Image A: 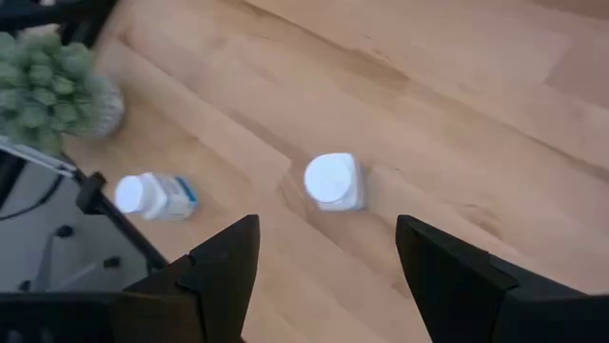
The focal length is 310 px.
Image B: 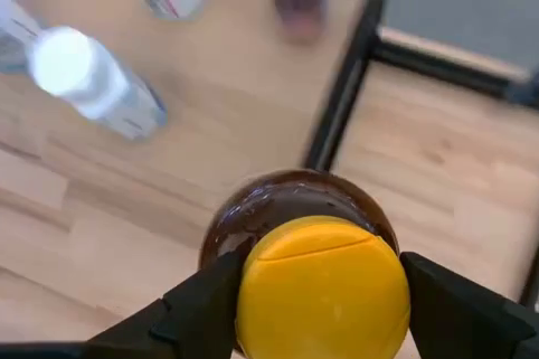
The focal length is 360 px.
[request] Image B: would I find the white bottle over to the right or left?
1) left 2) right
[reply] 1)
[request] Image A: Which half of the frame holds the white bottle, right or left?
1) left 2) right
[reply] 1)
